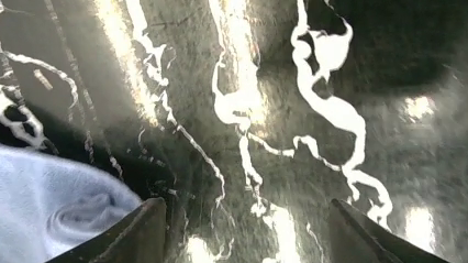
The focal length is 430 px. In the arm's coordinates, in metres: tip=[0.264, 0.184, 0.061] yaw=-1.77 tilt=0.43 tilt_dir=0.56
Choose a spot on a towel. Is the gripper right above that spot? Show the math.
Towel: at (30, 205)
Spot straight below the gripper: (282, 137)
Error right in the image ≈ -0.147 m
Error up in the image ≈ -0.062 m
Image right, in the arm's axes = (cos(yaw), sin(yaw)) = (cos(-1.77), sin(-1.77)) = (-0.198, -0.980)
Image up, in the arm's axes = (-sin(yaw), cos(yaw)) = (0.980, -0.198)
Move = error right * image right + error up * image up = -0.147 * (-0.198, -0.980) + (-0.062) * (0.980, -0.198) = (-0.032, 0.156) m
Goal = tip + move = (0.264, 0.184) + (-0.032, 0.156) = (0.232, 0.340) m
Distance to move = sqrt((-0.032)^2 + 0.156^2) = 0.159 m
Lined up (within 0.02 m)? 0.159 >= 0.02, so no
